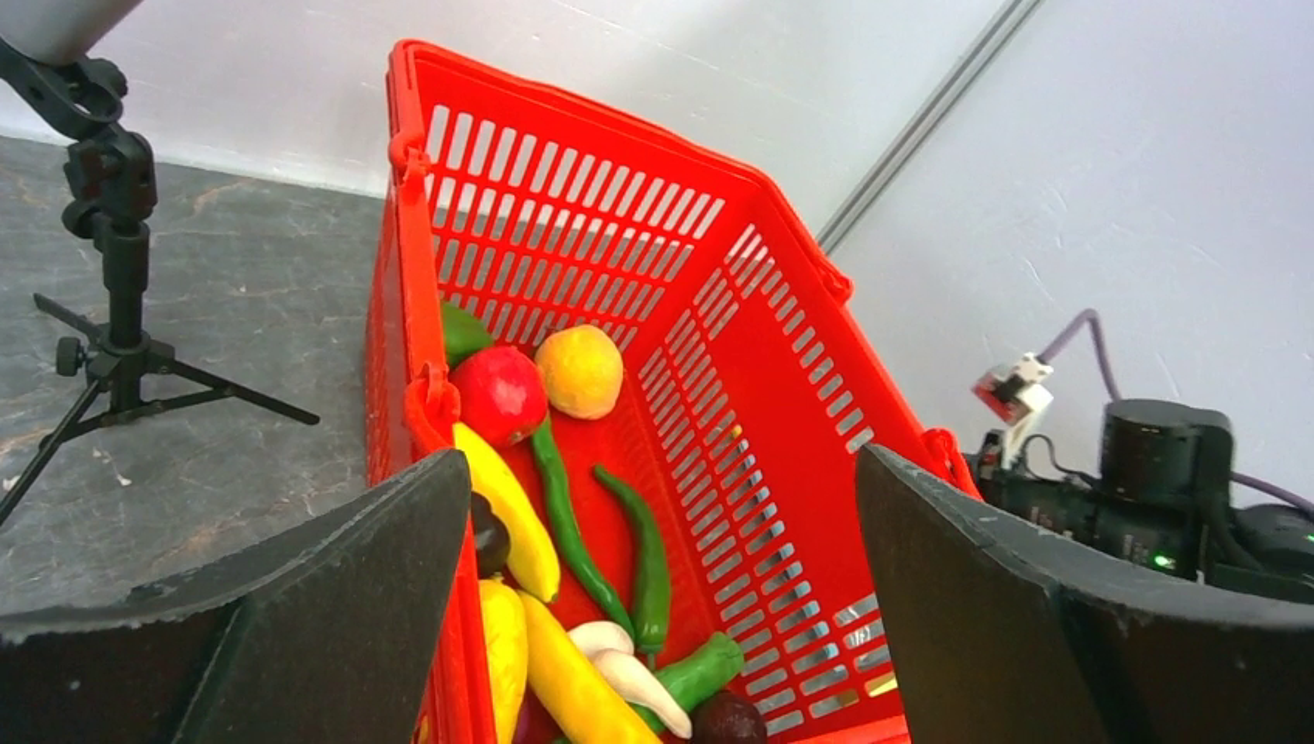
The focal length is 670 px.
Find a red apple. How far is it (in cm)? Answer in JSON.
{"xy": [495, 378], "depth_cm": 49.3}
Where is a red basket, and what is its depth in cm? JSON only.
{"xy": [567, 220], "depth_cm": 53.5}
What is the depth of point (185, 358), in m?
0.461
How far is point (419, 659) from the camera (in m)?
0.117
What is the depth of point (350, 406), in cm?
50.3
